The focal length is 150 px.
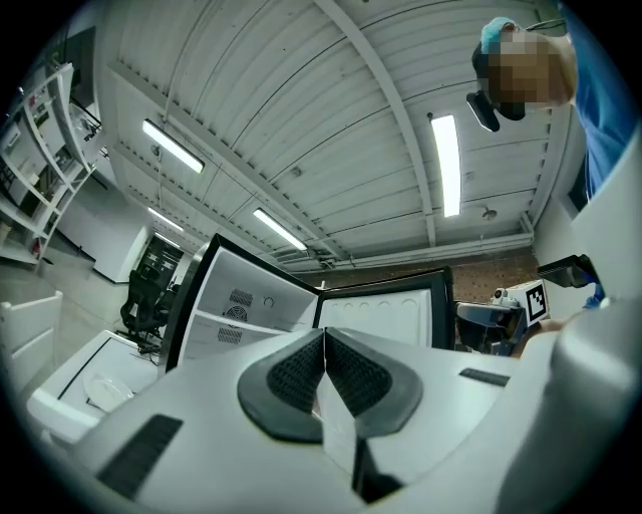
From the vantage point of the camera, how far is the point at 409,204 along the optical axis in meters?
2.00

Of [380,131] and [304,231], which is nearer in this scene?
[380,131]

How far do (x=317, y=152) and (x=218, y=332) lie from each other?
6.354ft

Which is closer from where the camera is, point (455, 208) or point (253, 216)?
point (455, 208)

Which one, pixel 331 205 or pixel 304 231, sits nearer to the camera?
pixel 331 205

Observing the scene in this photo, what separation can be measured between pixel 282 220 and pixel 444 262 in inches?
130.94

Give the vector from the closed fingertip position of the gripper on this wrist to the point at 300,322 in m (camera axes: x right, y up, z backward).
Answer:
(-0.091, -0.198, -0.423)

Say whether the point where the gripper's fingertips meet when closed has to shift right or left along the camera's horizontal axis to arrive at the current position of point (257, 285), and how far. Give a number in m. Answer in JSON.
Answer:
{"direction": "left", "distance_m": 0.251}

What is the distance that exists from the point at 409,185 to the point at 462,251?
158.8cm

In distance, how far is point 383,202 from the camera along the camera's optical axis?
209.3 cm

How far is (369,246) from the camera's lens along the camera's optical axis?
10.522 ft

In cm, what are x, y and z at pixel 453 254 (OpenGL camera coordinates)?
(234.4, 1.7, -221.6)

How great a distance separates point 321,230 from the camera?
9.911 ft

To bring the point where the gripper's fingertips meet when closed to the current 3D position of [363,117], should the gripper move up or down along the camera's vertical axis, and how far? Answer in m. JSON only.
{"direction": "up", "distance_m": 1.419}

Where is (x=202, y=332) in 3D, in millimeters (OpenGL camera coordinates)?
(-392, -252, -384)

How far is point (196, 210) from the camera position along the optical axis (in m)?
2.85

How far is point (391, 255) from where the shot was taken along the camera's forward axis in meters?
2.67

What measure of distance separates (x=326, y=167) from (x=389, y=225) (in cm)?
146.6

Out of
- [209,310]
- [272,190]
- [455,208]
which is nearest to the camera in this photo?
[209,310]

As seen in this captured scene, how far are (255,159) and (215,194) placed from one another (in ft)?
4.66

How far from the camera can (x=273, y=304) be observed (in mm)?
627

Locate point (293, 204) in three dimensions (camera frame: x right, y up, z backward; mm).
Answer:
(-506, 882, -2504)

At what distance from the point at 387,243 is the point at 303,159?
224.2 centimetres

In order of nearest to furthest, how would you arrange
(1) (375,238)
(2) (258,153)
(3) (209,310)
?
(3) (209,310)
(2) (258,153)
(1) (375,238)

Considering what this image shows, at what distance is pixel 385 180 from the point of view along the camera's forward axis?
176.0 centimetres

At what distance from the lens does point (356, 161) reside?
5.339ft

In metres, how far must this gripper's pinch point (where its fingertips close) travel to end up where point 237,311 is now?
0.52
